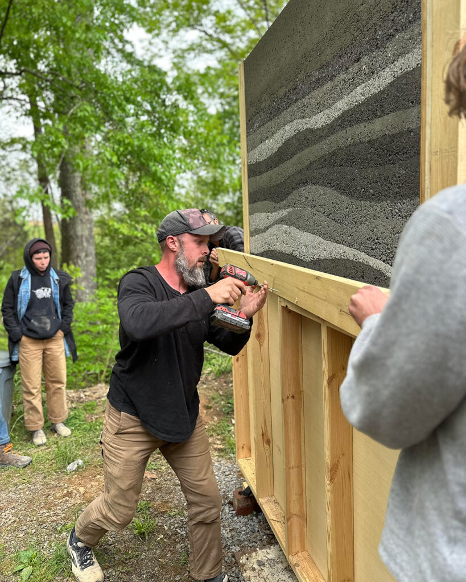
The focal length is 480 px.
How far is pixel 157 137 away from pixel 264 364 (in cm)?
789

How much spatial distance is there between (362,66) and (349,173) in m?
0.38

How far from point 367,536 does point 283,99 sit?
215 centimetres

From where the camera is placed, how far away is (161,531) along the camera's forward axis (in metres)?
3.73

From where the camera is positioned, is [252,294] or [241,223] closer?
[252,294]

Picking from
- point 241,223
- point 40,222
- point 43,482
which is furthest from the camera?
point 40,222

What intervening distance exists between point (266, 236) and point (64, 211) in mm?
7415

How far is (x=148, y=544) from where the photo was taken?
3.57 m

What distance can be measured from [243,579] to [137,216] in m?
10.5

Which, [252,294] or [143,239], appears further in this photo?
[143,239]

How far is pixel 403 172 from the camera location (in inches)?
60.9

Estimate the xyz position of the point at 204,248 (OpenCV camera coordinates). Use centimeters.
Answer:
(-18, -26, 300)

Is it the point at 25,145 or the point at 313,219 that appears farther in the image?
the point at 25,145

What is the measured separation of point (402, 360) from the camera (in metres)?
0.94

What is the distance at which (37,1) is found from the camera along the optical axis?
366 inches

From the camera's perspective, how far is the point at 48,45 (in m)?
9.70

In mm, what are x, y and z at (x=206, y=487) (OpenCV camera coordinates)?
(-161, 1212, 2971)

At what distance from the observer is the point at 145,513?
393cm

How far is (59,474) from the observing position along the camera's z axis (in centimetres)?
473

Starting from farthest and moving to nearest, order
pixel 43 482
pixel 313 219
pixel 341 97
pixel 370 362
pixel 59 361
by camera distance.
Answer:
pixel 59 361
pixel 43 482
pixel 313 219
pixel 341 97
pixel 370 362

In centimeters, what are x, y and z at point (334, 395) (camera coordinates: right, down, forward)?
(46, 47, 219)

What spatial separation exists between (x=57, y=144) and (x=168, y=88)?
2832 millimetres

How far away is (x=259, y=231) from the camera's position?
3.18m
